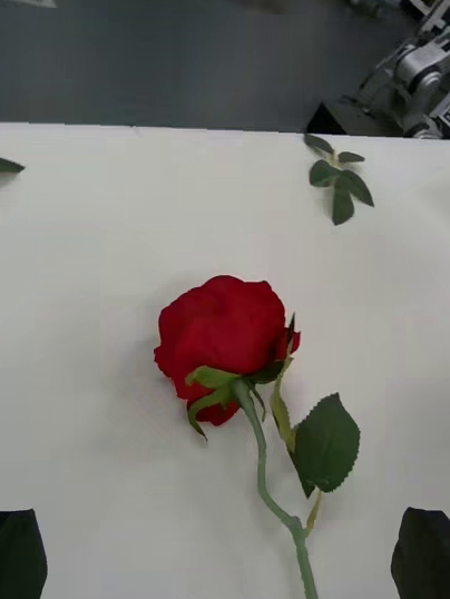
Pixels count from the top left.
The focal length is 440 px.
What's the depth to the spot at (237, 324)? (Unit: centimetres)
It's 24.3 centimetres away.

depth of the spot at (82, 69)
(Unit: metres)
Around 1.784 metres.

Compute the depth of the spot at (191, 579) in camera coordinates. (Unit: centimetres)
Depth: 22.3 centimetres.

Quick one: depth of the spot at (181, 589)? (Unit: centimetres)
I'd estimate 21.8 centimetres.

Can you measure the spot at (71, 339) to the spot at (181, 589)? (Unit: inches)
Straight line: 6.0 inches.

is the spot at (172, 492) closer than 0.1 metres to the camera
No

